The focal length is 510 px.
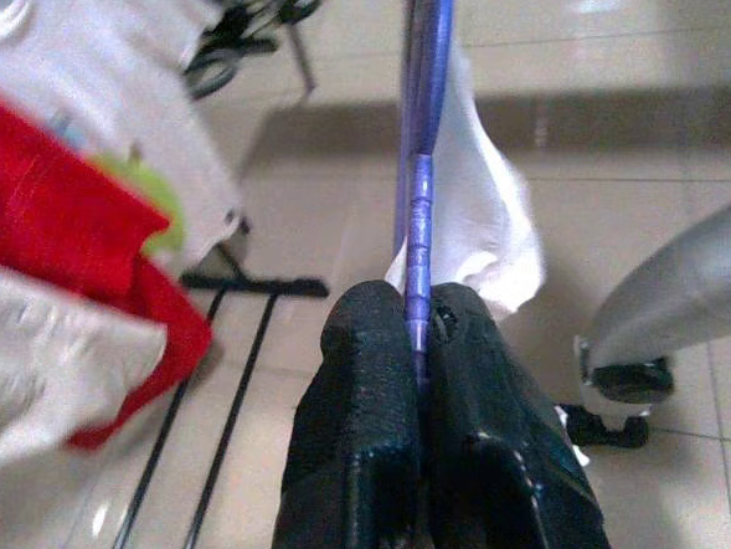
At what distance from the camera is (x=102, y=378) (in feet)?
2.054

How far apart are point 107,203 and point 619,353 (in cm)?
63.3

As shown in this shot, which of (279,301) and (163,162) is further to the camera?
(279,301)

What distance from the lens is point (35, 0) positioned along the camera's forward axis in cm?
64.0

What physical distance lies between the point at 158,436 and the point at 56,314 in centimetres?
60.9

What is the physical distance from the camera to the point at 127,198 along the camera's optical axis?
2.062ft

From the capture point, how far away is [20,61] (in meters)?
0.657

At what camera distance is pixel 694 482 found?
765mm

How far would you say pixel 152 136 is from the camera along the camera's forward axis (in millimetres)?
830

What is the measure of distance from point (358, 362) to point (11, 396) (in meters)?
0.638

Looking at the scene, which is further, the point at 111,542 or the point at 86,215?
the point at 111,542

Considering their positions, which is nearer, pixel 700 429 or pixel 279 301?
pixel 700 429

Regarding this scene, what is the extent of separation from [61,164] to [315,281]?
62.4 cm

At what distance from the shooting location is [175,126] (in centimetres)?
87.4

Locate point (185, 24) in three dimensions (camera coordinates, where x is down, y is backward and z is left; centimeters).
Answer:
(-39.3, -78.3, 28.3)

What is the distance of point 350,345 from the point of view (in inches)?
2.81

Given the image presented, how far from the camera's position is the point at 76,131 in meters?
0.731

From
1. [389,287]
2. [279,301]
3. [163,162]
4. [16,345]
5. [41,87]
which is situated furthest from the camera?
[279,301]

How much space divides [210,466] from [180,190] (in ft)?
1.750

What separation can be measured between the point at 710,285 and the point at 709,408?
20.99 inches

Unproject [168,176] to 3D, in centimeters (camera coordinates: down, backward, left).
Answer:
(-17.0, -87.4, 34.4)

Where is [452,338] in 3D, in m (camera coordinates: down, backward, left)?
(0.009, -0.075, -0.013)

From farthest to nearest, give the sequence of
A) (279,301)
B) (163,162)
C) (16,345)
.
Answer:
(279,301), (163,162), (16,345)
